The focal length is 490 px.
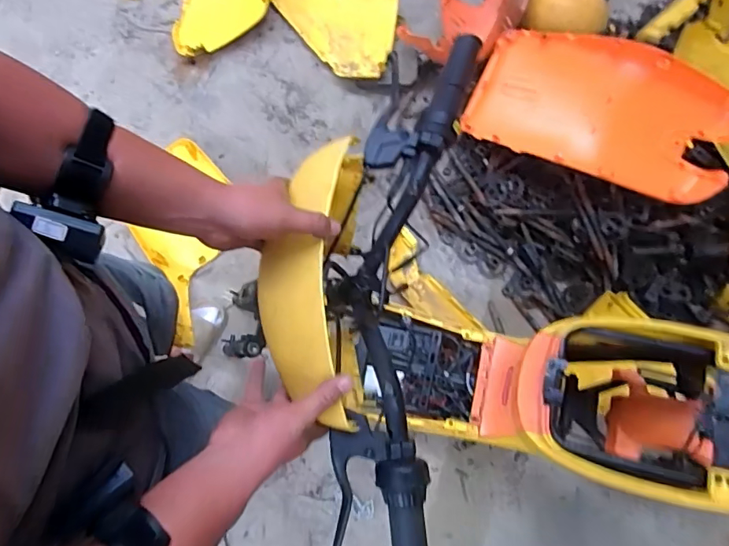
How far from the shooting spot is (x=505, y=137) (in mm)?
1313

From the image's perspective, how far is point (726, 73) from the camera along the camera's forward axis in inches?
55.98

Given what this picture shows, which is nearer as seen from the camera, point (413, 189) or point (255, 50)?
point (413, 189)

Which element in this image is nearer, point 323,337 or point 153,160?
point 153,160

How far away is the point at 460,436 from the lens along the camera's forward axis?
1.16 meters

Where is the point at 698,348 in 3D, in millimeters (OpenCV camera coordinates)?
(537, 122, 849)

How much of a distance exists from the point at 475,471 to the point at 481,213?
2.275ft

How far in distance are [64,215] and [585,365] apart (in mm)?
1134

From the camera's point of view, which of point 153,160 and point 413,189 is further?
point 413,189

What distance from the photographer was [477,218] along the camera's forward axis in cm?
142.4

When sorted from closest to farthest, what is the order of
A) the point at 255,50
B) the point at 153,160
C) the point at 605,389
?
the point at 153,160
the point at 605,389
the point at 255,50

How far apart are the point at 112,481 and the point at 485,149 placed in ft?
4.28

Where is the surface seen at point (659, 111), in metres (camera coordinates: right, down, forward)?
(0.712, -0.394, 1.269)

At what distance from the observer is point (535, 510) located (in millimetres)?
1264

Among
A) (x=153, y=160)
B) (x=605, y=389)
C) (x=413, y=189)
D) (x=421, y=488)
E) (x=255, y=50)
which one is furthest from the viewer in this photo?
(x=255, y=50)

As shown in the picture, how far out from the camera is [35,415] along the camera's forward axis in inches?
10.75

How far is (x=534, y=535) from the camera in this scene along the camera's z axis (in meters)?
1.25

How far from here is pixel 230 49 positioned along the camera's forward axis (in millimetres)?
1496

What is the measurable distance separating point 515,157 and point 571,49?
0.954 feet

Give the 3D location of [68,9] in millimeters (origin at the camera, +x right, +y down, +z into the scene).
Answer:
(-957, -851, 1508)

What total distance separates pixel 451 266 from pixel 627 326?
0.58 meters

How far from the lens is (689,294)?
1.39 m

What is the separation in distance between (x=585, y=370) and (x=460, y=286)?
1.237 feet
